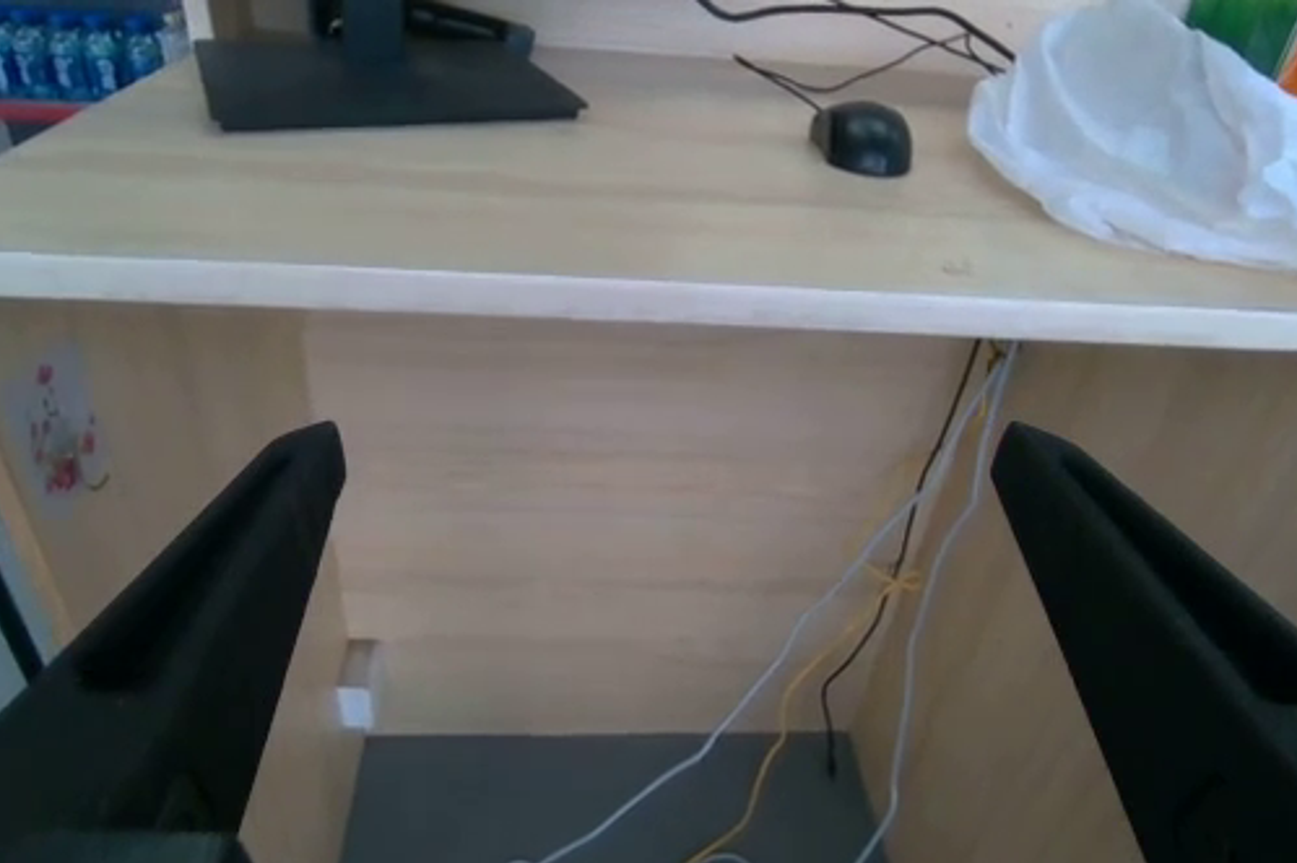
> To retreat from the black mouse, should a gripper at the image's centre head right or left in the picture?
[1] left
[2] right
1
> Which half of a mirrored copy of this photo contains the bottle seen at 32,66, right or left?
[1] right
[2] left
1
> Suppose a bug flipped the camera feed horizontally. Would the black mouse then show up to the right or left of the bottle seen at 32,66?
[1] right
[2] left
2
